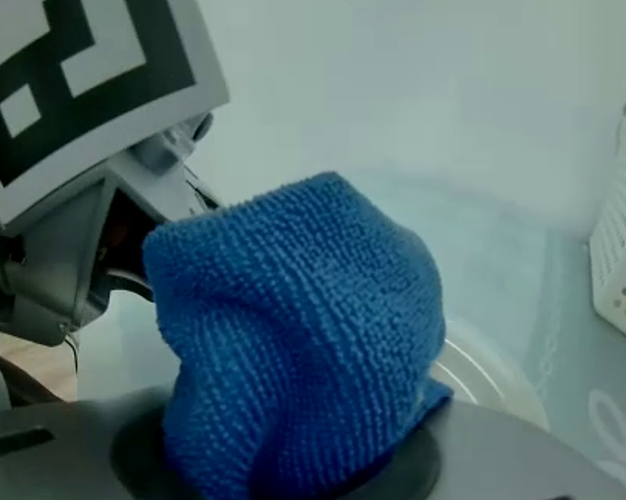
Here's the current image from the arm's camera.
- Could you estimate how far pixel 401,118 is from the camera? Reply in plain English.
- 19.3in from the camera.
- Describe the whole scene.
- A ribbed blue cloth is bunched up in the middle of the view, close to the grey parts of a gripper. A black and white square-patterned marker is at the upper left, and part of a round, pale, plate-like object shows behind the cloth. The background is a pale surface, with part of a white container with holes at the right edge.
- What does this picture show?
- A crumpled blue textured cloth sits right in front of the camera, with grey gripper parts around it and a pale surface behind.
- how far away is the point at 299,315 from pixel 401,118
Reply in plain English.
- About 22.9in, straight-line.
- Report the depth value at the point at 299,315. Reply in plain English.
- I'd say 2.0in.
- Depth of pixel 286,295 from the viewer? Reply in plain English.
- It's 2.0in away.
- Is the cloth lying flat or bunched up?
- The cloth is bunched up and folded over.
